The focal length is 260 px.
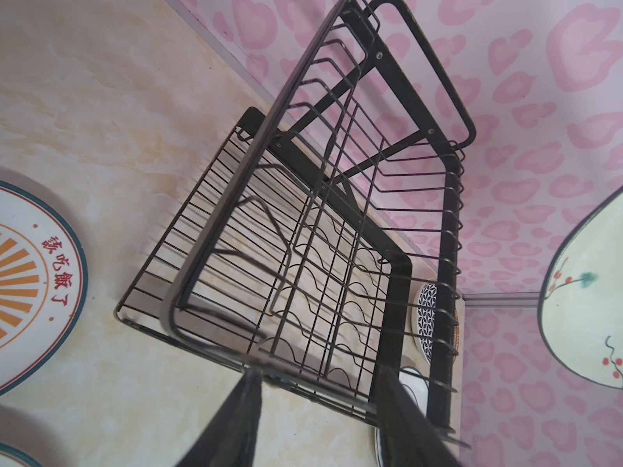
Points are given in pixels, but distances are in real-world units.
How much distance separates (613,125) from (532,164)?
0.099 metres

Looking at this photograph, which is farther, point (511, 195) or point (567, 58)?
point (511, 195)

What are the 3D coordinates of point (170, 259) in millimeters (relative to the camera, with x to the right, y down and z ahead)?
(-169, 30, 319)

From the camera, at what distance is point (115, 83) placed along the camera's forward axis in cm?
31.7

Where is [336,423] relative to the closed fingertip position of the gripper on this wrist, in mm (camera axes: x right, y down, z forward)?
(38, 239, 328)

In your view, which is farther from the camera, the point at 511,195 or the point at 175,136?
the point at 511,195

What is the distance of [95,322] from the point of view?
26.8 centimetres

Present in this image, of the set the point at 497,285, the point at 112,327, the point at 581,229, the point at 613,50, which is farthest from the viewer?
the point at 497,285

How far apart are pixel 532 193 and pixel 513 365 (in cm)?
48.0

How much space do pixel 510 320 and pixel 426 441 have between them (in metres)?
0.910

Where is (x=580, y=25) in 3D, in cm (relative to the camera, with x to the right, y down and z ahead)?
(31.1, -22.5, 29.2)

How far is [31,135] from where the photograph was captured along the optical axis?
10.36 inches

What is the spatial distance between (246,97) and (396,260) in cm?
40.4

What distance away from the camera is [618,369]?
0.210m

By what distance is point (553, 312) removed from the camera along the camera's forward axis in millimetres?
195

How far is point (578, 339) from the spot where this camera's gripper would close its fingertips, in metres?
0.242

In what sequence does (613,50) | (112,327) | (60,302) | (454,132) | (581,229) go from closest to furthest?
1. (581,229)
2. (60,302)
3. (112,327)
4. (613,50)
5. (454,132)

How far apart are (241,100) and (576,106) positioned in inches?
19.23

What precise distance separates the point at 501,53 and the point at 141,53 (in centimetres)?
46.8

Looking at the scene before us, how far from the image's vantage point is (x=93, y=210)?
0.925 feet

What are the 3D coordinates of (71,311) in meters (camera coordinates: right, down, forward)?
(-0.223, 0.068, 0.248)

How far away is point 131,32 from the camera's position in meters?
0.339

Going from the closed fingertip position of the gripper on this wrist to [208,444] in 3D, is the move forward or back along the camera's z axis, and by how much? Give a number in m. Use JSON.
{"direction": "back", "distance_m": 0.033}

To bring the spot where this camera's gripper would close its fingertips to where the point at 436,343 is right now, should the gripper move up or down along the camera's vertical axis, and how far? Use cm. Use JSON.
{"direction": "down", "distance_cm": 3.5}

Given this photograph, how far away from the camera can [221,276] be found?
35.2cm

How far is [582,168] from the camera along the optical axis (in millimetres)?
416
